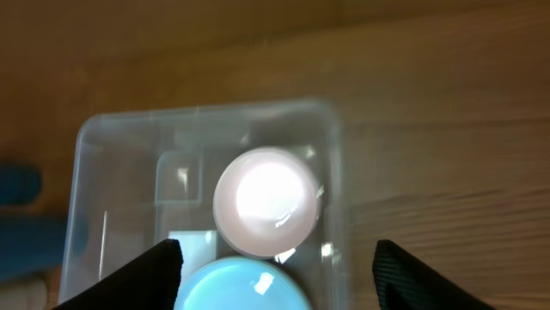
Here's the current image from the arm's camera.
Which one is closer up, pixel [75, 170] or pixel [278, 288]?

pixel [75, 170]

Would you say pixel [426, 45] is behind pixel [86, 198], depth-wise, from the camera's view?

Yep

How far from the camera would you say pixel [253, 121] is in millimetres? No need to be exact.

306

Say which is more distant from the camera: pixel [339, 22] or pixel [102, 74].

pixel [102, 74]

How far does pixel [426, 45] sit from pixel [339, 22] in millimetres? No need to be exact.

126

